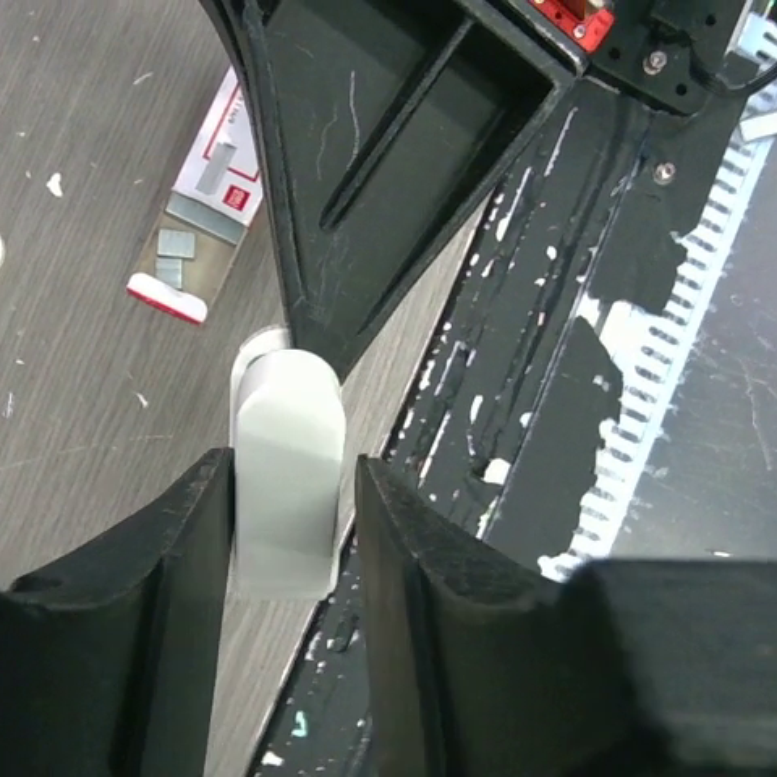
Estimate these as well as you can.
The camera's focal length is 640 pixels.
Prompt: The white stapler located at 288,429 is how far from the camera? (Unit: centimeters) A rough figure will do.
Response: Its depth is about 13 cm.

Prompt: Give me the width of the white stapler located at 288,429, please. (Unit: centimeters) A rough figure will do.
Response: Around 2 cm, I'd say.

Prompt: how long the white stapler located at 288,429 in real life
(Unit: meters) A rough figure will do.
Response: close to 0.06 m

